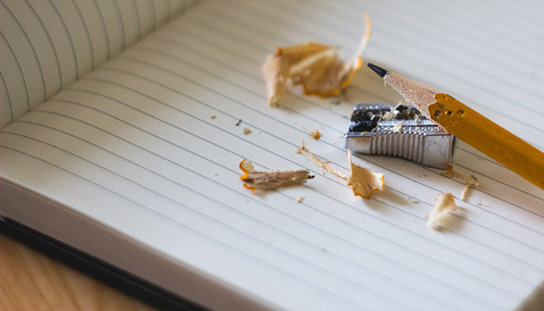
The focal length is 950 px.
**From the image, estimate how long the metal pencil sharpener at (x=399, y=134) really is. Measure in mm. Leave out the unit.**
24

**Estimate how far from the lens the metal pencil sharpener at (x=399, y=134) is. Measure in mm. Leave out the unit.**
208

